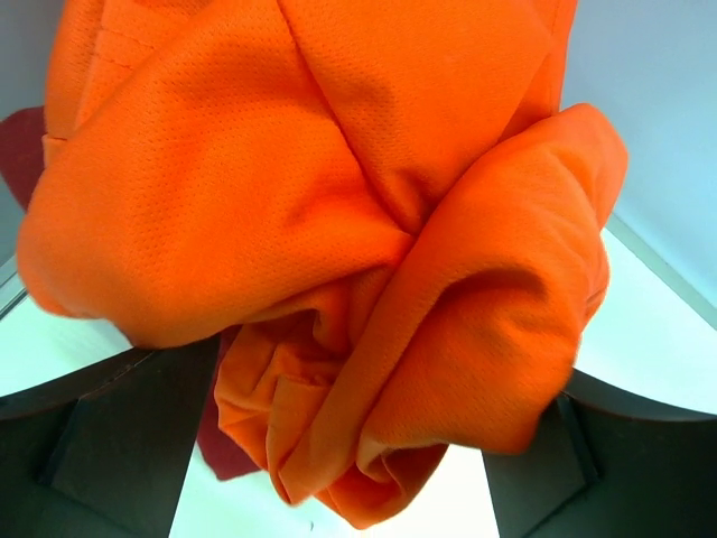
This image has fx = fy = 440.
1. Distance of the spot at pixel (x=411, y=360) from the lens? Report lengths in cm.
9.0cm
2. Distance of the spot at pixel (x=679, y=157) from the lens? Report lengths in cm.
31.8cm
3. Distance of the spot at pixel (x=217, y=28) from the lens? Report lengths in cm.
8.5cm
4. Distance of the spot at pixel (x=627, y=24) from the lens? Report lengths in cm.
27.2cm
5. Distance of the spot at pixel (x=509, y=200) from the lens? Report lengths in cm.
9.1cm
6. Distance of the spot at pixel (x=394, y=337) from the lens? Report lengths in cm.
9.1cm
